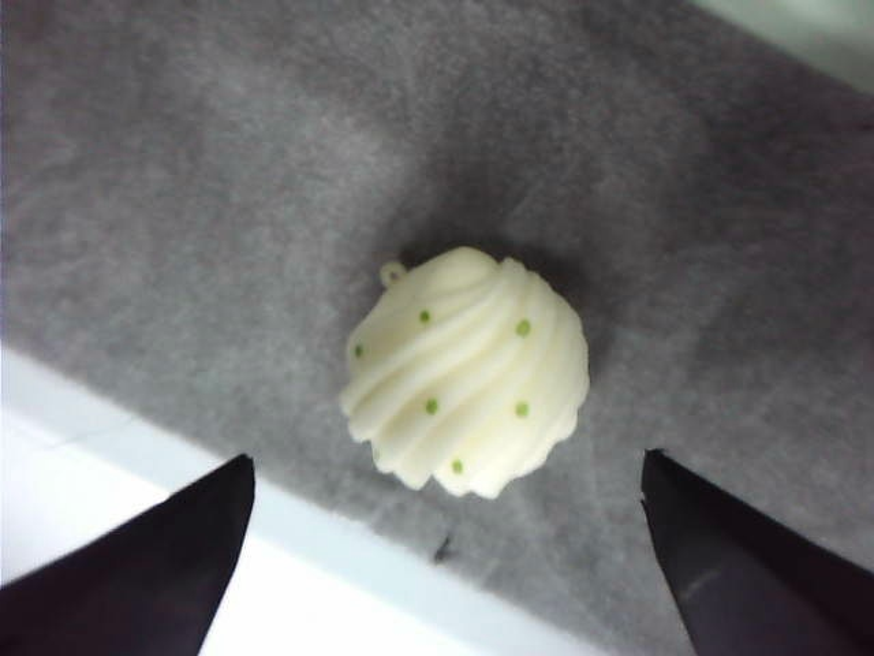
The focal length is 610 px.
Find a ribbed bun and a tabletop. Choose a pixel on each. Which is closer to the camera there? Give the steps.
Ribbed bun: at (467, 371), depth ~ 12.9 cm
Tabletop: at (206, 164), depth ~ 14.9 cm
Compare the depths: 12.9 < 14.9
Answer: ribbed bun
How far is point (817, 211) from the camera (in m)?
0.138
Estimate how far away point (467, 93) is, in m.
0.139
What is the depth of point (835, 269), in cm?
14.2
